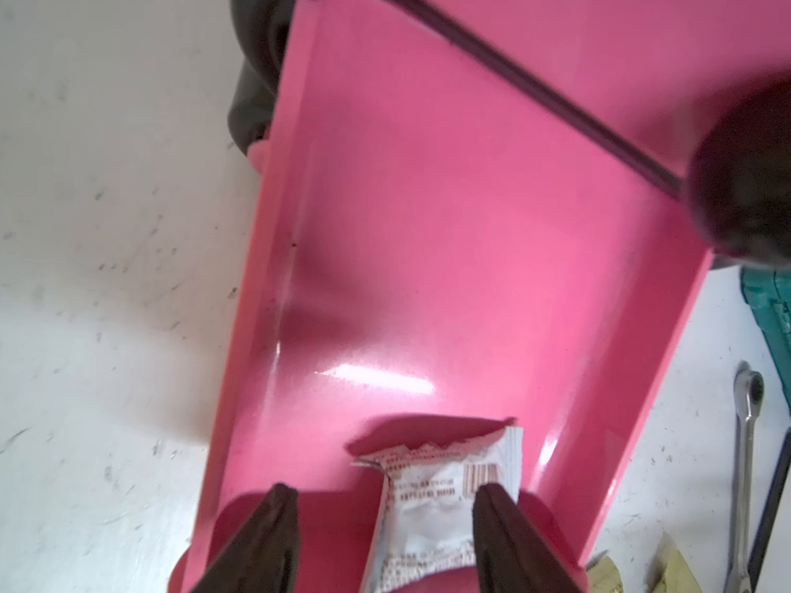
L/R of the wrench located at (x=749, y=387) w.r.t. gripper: Right.
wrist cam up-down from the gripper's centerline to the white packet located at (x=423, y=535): Down 4.0 cm.
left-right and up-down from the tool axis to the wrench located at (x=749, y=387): Right 36.4 cm, then down 14.4 cm.
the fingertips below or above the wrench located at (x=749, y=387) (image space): Below.
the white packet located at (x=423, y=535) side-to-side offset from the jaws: Right 1.2 cm.
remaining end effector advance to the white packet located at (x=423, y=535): 1.5 cm.
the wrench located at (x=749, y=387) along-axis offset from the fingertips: 21.7 cm.
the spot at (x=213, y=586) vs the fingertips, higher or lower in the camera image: Lower.
